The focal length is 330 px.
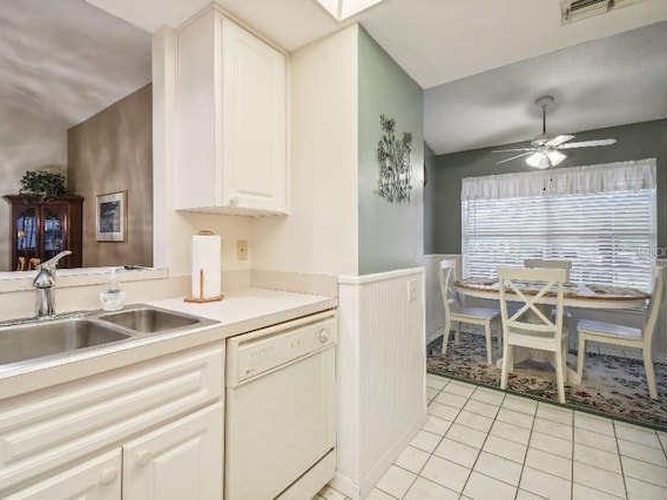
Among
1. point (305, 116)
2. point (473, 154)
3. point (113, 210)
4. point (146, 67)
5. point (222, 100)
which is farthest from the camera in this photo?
point (473, 154)

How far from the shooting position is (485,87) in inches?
123

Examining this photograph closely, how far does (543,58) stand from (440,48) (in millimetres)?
1345

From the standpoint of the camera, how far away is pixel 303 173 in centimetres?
179

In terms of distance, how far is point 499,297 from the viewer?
2.98 m

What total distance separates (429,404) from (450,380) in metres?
0.53

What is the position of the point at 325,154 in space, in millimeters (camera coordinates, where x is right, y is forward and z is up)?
(-42, 1703, 490)

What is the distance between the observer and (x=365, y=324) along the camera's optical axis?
1636mm

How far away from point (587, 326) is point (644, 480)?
57.9 inches

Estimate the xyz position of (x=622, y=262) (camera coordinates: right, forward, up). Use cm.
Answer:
(321, 381, -14)

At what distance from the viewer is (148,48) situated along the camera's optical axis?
7.14ft

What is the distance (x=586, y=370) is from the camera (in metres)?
3.20

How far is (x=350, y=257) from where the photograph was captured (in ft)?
5.32

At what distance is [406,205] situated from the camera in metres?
2.10

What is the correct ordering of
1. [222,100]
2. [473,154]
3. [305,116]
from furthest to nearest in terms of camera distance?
[473,154], [305,116], [222,100]

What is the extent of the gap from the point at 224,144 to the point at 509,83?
2.77 metres

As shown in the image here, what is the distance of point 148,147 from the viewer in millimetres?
2629

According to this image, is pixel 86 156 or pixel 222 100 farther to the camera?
pixel 86 156

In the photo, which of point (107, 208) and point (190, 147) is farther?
point (107, 208)

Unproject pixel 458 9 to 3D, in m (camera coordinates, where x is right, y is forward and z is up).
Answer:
(0.57, 1.55, 1.11)

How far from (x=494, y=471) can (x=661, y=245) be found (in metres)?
3.42

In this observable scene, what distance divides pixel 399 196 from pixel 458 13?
916mm

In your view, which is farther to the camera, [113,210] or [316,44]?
[113,210]
